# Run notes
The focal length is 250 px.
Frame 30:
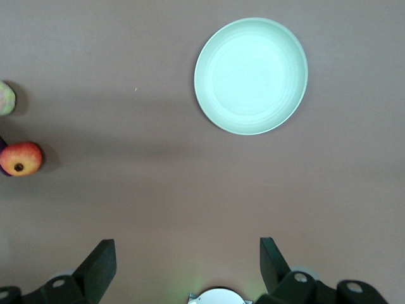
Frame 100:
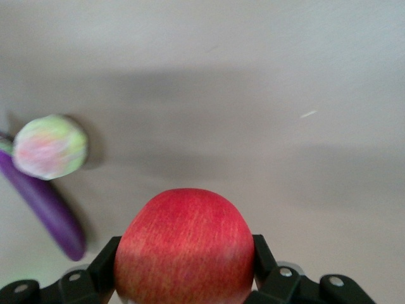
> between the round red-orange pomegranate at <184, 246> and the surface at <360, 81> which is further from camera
the surface at <360, 81>
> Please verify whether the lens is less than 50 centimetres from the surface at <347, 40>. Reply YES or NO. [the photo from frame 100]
YES
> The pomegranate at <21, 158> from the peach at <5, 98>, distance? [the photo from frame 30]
~13.0 centimetres
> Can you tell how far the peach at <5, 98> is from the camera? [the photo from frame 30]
~51.2 centimetres
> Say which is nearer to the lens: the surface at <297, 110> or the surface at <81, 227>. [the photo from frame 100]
the surface at <297, 110>
